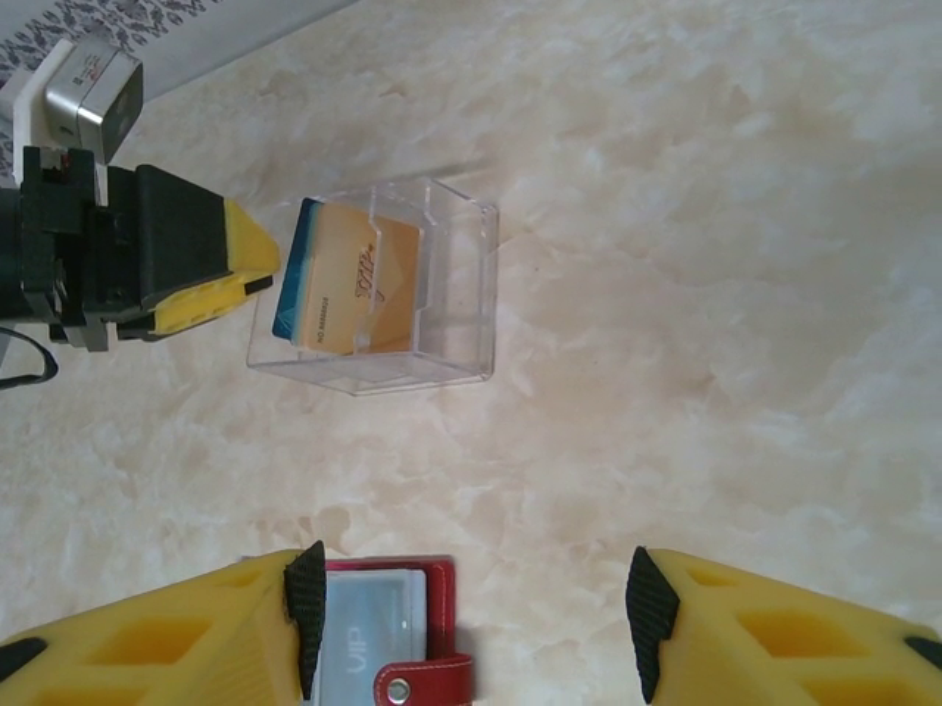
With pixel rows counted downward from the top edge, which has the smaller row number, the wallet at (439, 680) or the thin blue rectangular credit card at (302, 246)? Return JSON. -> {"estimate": "the thin blue rectangular credit card"}
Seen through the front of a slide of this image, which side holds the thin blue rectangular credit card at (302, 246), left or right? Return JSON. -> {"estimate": "left"}
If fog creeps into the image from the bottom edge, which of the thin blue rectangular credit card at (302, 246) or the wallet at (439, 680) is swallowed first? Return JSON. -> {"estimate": "the wallet"}
